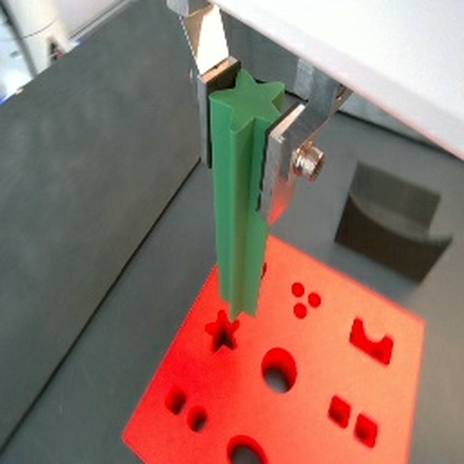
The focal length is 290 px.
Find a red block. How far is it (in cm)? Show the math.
Location: (327, 370)
Edges: (169, 350), (421, 350)
Size in the image = 421 − 169 = 252 px
Real size ≈ 26.3 cm
Depth = focal length × real size / size in the image = 290 × 26.3 / 252 = 30.3 cm
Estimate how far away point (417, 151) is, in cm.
50.0
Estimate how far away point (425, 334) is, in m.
0.348
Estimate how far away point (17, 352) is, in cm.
31.5
